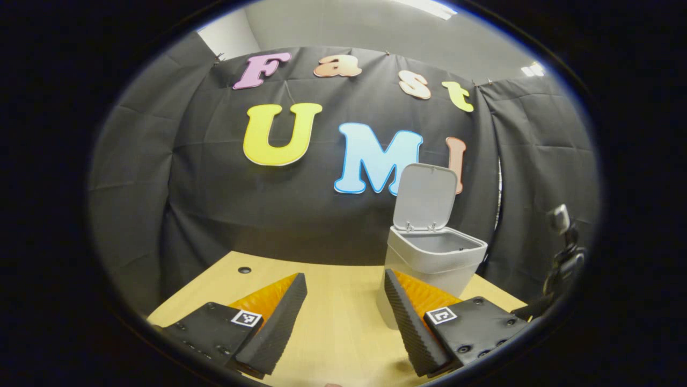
So how far away from us is pixel <329, 230> in this picture, in inches? Just the number.

30.7

From this vantage point, how far off is pixel <319, 82>, in inches? Just the number.

28.1

distance camera pixel <293, 110>
Measure in inches. Just the number.

27.4

How far is pixel <461, 175> away from pixel <326, 130>, in inches? Just the number.

31.3

